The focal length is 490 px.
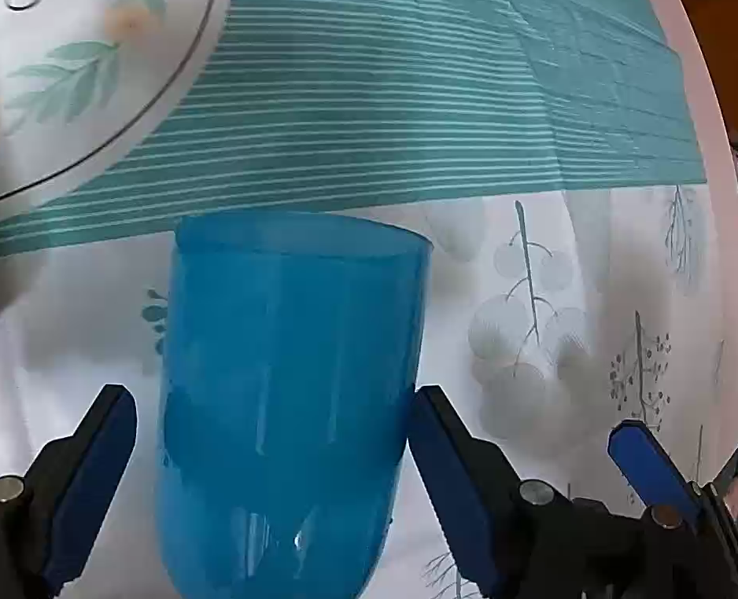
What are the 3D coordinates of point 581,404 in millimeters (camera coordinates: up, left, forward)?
(-56, -116, 239)

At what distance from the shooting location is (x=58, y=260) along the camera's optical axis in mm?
124

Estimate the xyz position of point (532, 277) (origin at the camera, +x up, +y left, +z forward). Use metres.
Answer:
(0.009, -0.077, 0.219)

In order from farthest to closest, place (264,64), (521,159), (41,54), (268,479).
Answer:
(521,159) > (264,64) > (41,54) > (268,479)

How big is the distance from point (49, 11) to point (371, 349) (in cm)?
15.5

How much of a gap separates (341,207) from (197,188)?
52 millimetres

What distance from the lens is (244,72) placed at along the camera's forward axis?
0.506ft

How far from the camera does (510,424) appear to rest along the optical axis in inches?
8.35

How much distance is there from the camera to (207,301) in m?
0.09

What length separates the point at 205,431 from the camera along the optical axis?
94 millimetres

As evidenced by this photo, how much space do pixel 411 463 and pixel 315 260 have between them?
0.401ft

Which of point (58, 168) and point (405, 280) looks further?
point (58, 168)

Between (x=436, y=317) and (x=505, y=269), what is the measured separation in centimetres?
4.4

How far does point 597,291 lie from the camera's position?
0.807 ft

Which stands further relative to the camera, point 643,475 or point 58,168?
point 643,475

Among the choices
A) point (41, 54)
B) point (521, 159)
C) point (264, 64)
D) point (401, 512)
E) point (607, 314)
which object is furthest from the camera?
point (607, 314)

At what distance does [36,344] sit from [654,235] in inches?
13.40

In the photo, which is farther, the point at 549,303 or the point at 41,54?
the point at 549,303

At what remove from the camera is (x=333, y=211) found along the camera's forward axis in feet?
0.56

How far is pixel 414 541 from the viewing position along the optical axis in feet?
0.61

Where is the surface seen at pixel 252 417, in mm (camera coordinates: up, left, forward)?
(-24, 22, 93)

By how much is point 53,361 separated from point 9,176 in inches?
2.39

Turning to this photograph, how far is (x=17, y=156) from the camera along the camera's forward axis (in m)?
0.12
